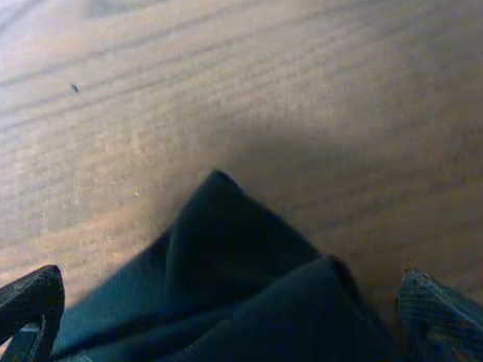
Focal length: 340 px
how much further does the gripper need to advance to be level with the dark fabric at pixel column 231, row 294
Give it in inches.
0.7 inches.
